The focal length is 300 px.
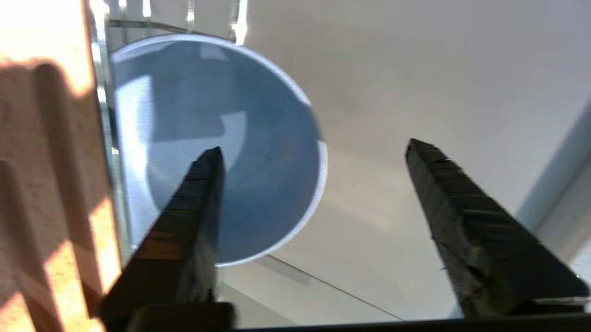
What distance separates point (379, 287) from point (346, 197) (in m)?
0.116

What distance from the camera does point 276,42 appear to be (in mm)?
269

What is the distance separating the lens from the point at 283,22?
0.848 feet

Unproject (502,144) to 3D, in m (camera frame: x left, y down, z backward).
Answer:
(-0.157, -0.019, -0.222)

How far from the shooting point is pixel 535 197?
22.5 cm

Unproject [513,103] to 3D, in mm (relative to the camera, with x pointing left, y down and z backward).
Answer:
(-155, -48, -209)

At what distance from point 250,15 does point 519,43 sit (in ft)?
0.689

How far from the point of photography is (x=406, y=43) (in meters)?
0.224

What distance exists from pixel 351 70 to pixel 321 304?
29.1cm

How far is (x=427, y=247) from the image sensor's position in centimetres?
28.6

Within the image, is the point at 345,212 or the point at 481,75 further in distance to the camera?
the point at 345,212

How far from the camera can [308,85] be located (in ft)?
0.890

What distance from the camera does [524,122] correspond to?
211mm

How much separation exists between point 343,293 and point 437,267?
121mm

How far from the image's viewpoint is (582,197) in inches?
8.34

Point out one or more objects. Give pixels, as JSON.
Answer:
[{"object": "bowl", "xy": [258, 151]}]
